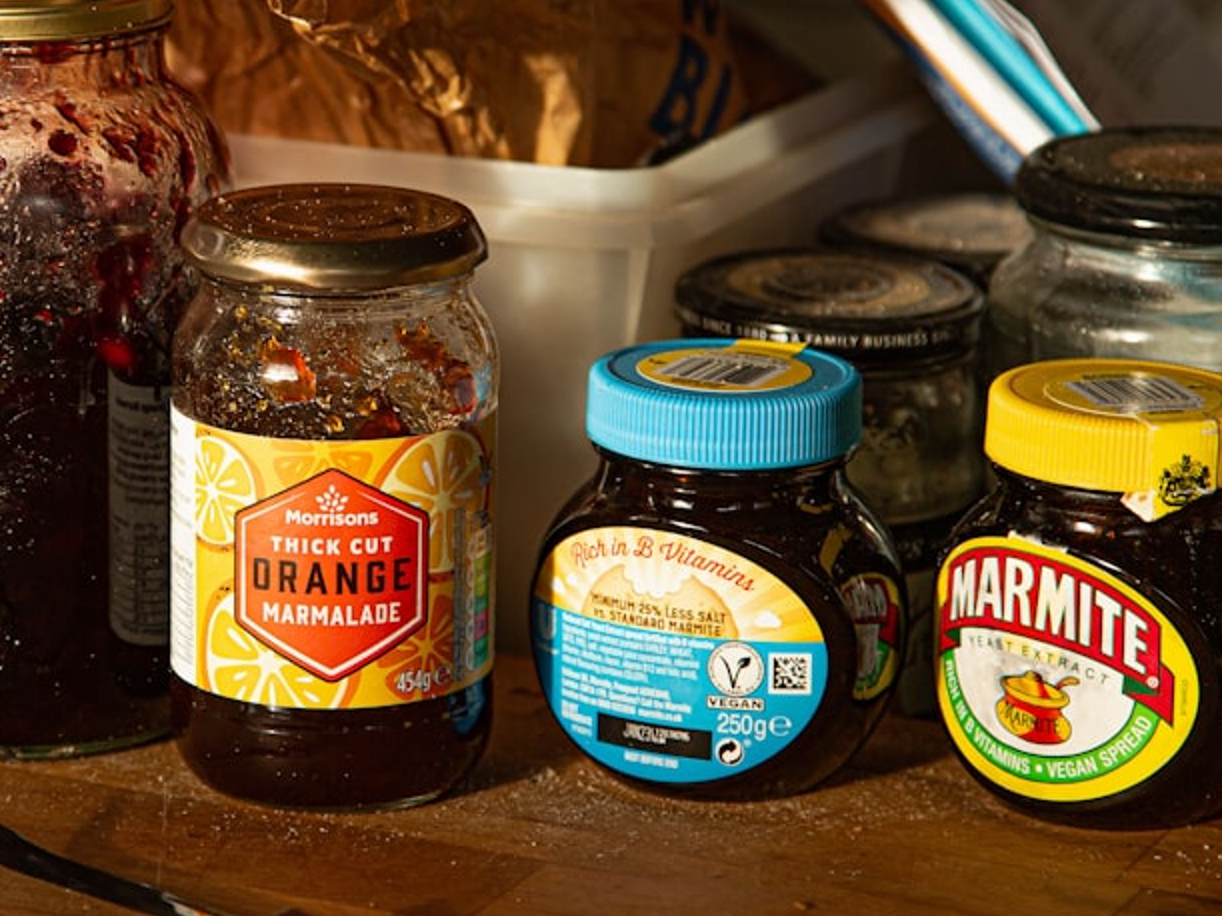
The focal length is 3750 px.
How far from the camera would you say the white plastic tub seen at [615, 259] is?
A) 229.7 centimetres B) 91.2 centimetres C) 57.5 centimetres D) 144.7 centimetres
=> B)
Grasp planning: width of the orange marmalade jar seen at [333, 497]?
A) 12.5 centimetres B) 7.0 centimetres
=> B)
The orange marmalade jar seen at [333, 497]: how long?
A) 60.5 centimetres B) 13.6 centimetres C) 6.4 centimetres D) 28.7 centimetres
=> B)
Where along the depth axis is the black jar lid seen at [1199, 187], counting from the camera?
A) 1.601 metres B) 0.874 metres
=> B)
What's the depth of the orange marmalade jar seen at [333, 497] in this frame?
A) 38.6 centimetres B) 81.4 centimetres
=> B)
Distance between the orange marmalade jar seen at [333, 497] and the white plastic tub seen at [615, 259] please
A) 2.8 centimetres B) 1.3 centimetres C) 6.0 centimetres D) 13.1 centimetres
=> D)
